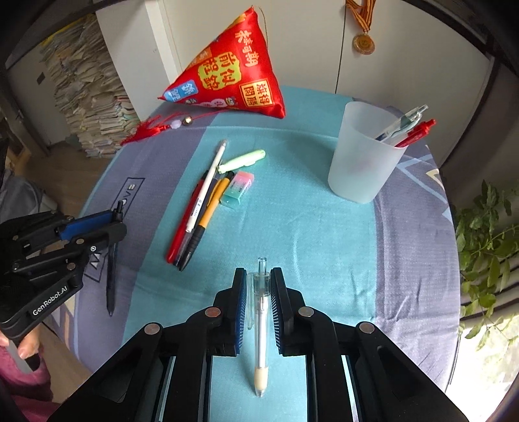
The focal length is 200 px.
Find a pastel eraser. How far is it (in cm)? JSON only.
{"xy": [231, 198], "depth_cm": 21.8}
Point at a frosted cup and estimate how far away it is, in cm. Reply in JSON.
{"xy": [363, 163], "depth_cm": 16.4}
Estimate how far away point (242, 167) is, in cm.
25.0
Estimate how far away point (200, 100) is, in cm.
27.3
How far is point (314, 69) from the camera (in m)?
0.450
